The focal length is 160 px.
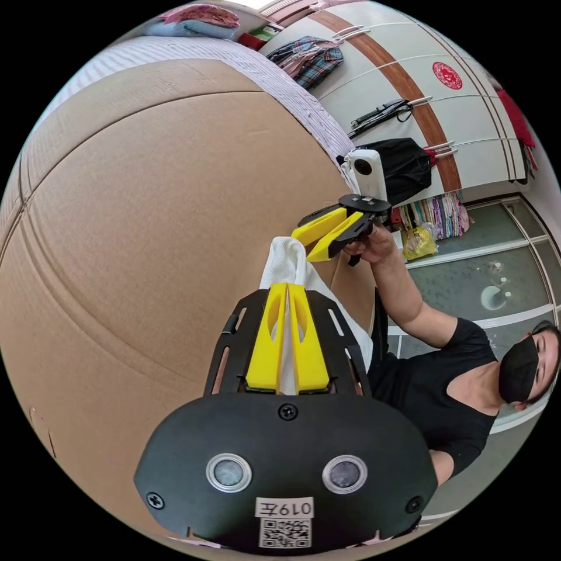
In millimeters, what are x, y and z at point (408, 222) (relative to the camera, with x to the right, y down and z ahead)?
(1988, -982, 2053)

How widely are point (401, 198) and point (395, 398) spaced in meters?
2.298

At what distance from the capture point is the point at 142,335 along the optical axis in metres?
0.171

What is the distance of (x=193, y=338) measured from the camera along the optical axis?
0.719ft

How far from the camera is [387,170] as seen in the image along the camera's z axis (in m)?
1.490

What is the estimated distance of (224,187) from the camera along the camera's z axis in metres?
0.277

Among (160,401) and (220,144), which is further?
(220,144)

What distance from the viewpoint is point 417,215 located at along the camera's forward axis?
189.6 centimetres

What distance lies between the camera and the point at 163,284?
0.655 feet

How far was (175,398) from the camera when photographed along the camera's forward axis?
181 mm

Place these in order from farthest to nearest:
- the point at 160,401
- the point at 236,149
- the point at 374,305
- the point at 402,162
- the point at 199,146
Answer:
the point at 402,162, the point at 374,305, the point at 236,149, the point at 199,146, the point at 160,401

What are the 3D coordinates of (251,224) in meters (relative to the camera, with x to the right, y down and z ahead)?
(-0.061, -0.119, 0.310)

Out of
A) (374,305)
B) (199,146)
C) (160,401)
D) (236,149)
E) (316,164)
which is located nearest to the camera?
(160,401)

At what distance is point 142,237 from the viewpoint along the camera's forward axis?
18.0 cm

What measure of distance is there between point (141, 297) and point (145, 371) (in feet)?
0.342

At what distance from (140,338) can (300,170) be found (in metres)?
0.574

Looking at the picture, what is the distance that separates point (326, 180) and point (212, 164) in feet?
1.497

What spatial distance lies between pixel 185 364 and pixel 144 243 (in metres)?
0.188

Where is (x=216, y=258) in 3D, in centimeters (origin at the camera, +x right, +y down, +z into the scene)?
(-10.9, -4.4, 25.8)

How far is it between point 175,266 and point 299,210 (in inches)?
13.08

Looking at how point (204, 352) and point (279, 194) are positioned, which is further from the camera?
point (279, 194)

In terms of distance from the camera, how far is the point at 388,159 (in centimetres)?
138.5

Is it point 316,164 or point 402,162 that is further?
point 402,162
